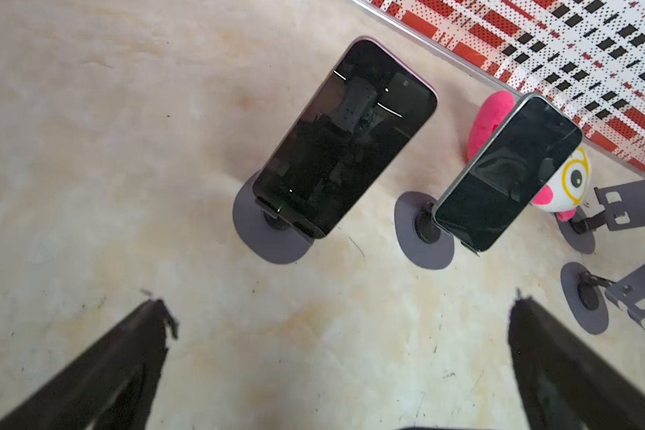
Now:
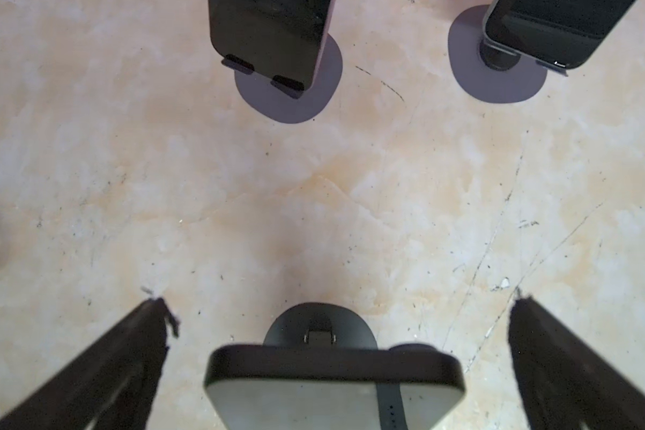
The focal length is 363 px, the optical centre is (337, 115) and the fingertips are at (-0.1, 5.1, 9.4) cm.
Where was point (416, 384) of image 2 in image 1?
out of view
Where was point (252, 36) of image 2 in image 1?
[293, 189]
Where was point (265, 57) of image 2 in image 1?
[292, 205]
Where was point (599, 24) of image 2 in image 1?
[501, 223]
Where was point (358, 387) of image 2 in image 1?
out of view
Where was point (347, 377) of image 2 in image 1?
out of view
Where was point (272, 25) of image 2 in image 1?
[316, 184]
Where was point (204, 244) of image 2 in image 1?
[179, 387]
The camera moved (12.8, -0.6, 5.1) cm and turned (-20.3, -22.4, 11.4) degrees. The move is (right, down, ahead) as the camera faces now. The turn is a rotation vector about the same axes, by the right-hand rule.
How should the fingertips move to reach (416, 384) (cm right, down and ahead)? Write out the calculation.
Match in image 1: out of view, so can't triangulate
Estimated depth ≈ 9.1 cm
Right of the camera ≈ 2.0 cm
Down from the camera ≈ 6.3 cm
Offset = (right, down, depth) - fingertips = (2.0, 6.3, 9.1) - (-0.1, 5.1, 9.4) = (2.1, 1.2, -0.3) cm
If I closed now, would that point be between the fingertips? maybe
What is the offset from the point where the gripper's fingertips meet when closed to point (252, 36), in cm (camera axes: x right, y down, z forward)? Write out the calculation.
Match in image 1: (293, 189)
Lens distortion: small
Without the rotation = (293, 189) rotated by (20.3, 22.4, -11.4) degrees = (441, 51)
Disparity in x = 441 - 252 = 189 px
Pixels from centre = 441 - 337 = 104 px
Depth = (focal length · move right - pixels from centre · move ahead) / disparity = (363 · 12.8 - 104 · 5.1) / 189 = (4646.4 - 530.4) / 189 = 4116 / 189 = 21.8 cm
Right of the camera ≈ -5.1 cm
Down from the camera ≈ -4.4 cm
Offset = (right, down, depth) - fingertips = (-5.1, -4.4, 21.8) - (-0.1, 5.1, 9.4) = (-5.0, -9.5, 12.4) cm
If I closed now, would that point be between the fingertips? no
